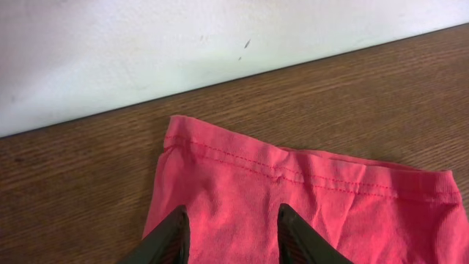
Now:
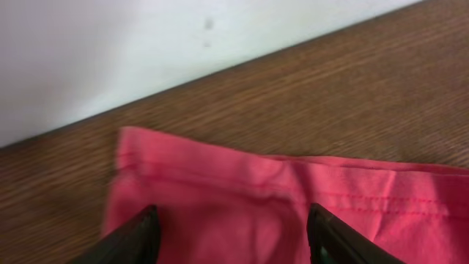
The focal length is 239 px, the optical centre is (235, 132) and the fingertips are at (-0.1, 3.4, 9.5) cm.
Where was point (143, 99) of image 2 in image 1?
[179, 94]
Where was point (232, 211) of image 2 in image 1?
[253, 184]
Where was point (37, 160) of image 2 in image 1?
[91, 136]
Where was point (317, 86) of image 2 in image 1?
[315, 98]
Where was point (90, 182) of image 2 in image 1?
[138, 156]
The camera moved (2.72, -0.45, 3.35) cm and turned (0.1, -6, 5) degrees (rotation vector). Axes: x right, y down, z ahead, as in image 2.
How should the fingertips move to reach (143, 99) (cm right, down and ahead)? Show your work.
In image 1: (179, 94)
Lens distortion: small
Without the rotation = (179, 94) rotated by (-0.1, 6, -5) degrees = (202, 99)
Disparity in x = 202 - 143 = 59 px
Pixels from centre = 202 - 235 = -33 px
Depth = (focal length · move right - pixels from centre · move ahead) / disparity = (239 · 2.72 - (-33) · 3.35) / 59 = (650.08 - (-110.55)) / 59 = 760.63 / 59 = 12.9 cm
Right of the camera = (x - centre x) · depth / focal length = (143 - 235) · 12.9 / 239 = -5.0 cm
Down from the camera = (y - centre y) · depth / focal length = (99 - 132) · 12.9 / 239 = -1.8 cm
Offset = (right, down, depth) - fingertips = (-5.0, -1.8, 12.9) - (-0.1, 3.4, 9.5) = (-4.9, -5.2, 3.4) cm
Between the fingers? no
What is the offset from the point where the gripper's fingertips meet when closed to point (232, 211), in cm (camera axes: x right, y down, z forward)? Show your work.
In image 1: (253, 184)
Lens distortion: small
Without the rotation = (253, 184) rotated by (-0.1, 6, -5) degrees = (283, 182)
Disparity in x = 283 - 232 = 51 px
Pixels from centre = 283 - 235 = 48 px
Depth = (focal length · move right - pixels from centre · move ahead) / disparity = (239 · 2.72 - 48 · 3.35) / 51 = (650.08 - 160.8) / 51 = 489.28 / 51 = 9.6 cm
Right of the camera = (x - centre x) · depth / focal length = (232 - 235) · 9.6 / 239 = -0.1 cm
Down from the camera = (y - centre y) · depth / focal length = (211 - 132) · 9.6 / 239 = 3.2 cm
Offset = (right, down, depth) - fingertips = (-0.1, 3.2, 9.6) - (-0.1, 3.4, 9.5) = (0.0, -0.2, 0.1) cm
Between the fingers? yes
